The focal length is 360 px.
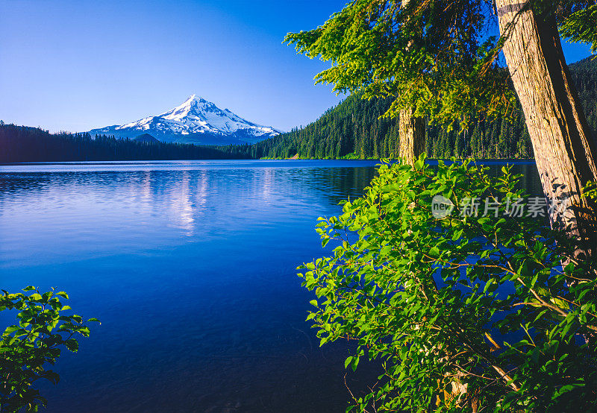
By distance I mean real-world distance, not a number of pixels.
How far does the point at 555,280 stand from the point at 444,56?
6624mm

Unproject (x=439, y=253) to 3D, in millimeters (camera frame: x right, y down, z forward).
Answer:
(1077, 357, 2732)

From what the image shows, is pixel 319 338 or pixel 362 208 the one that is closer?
pixel 362 208

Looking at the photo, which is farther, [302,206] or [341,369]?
[302,206]

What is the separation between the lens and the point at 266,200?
31078 millimetres

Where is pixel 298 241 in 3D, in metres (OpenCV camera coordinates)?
(0.02, 1.59, 15.97)

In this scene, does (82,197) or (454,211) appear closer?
(454,211)

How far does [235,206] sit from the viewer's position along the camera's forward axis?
27.1 m

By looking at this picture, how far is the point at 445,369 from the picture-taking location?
3.18 m

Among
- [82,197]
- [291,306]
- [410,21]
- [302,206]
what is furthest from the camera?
[82,197]

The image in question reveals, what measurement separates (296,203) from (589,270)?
85.0ft

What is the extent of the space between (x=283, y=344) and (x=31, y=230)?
18295 millimetres

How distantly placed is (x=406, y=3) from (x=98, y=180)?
56.9 metres

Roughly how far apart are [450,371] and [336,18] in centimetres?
765

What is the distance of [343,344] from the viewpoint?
275 inches

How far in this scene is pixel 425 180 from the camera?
121 inches

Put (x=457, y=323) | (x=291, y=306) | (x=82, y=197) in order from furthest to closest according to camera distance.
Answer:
1. (x=82, y=197)
2. (x=291, y=306)
3. (x=457, y=323)

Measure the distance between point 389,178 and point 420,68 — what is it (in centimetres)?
574

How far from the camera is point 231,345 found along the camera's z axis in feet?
23.0

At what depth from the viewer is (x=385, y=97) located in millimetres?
9664

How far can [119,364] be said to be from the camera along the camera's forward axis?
251 inches

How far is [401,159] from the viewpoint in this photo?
3.43 m

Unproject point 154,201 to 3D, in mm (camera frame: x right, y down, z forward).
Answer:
(-12149, -408, 30031)
